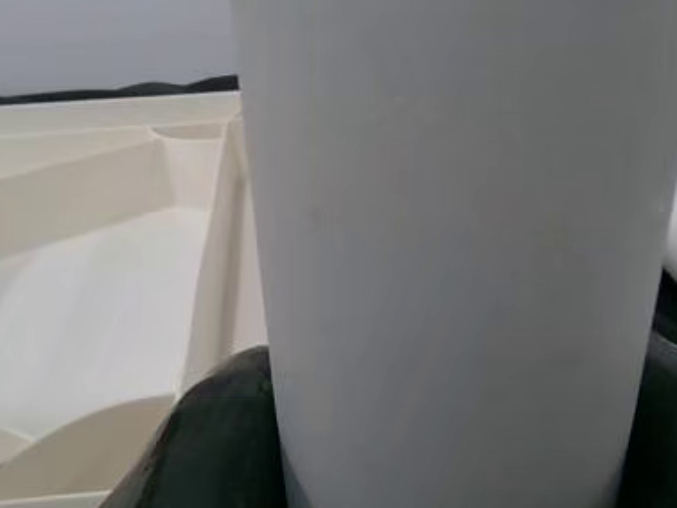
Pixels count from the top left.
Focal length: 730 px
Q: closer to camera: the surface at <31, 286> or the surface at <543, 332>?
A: the surface at <543, 332>
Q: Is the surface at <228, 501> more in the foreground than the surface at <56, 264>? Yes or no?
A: yes
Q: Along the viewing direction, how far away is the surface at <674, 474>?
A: approx. 0.063 m
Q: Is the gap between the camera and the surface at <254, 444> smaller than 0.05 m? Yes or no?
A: no
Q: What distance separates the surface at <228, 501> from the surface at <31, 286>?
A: approx. 0.274 m
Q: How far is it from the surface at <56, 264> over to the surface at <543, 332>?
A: approx. 0.301 m
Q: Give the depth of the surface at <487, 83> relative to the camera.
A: approx. 0.051 m
